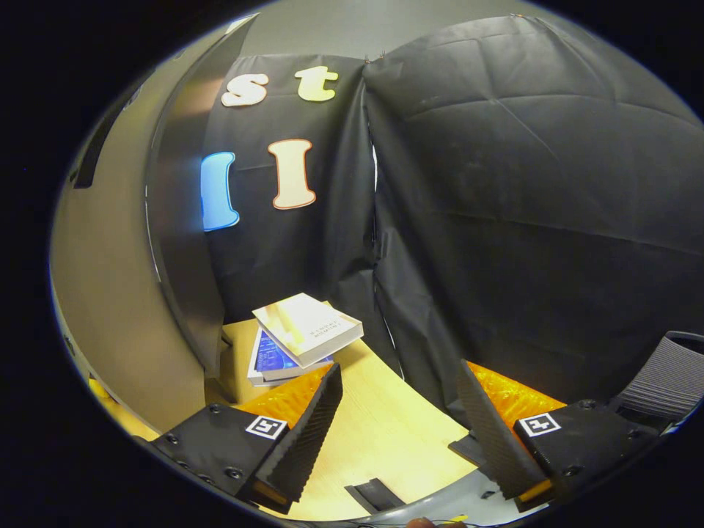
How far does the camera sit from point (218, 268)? That's 26.9 in.
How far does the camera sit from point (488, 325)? That's 21.9 in.
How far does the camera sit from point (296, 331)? That's 18.5 in.
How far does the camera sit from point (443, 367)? That's 29.2 in.
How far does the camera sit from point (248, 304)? That's 29.9 in.
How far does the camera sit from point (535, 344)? That's 16.8 in.
